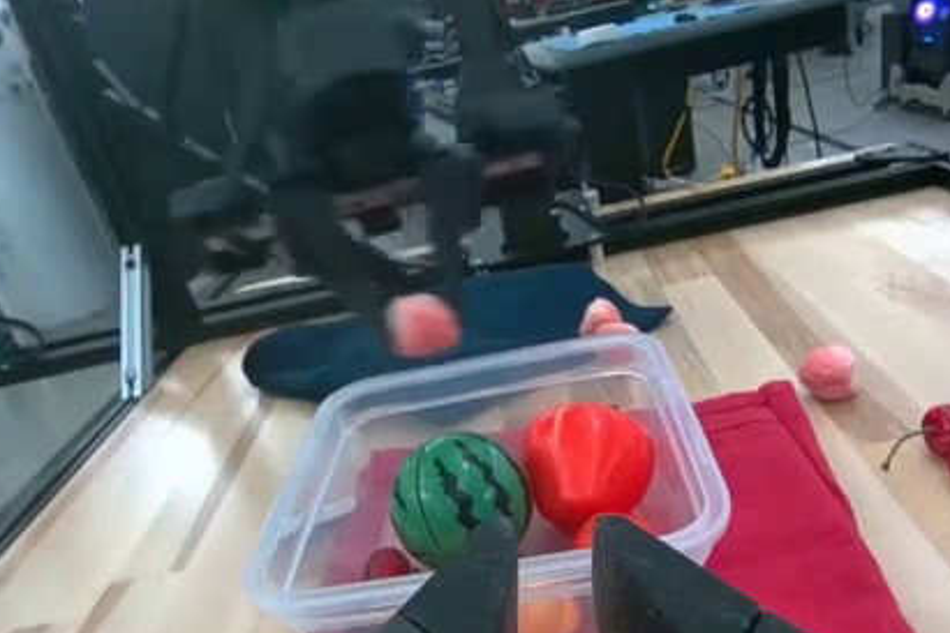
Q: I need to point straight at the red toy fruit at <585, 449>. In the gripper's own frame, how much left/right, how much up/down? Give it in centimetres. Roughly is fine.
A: right: 3 centimetres and down: 7 centimetres
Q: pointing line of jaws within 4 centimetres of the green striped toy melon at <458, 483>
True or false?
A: false
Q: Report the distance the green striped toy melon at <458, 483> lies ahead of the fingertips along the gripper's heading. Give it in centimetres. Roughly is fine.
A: about 18 centimetres
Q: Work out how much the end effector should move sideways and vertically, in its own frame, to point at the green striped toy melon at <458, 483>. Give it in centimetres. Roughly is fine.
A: left: 2 centimetres and down: 8 centimetres
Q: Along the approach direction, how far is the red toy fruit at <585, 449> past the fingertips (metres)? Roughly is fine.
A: about 0.20 metres
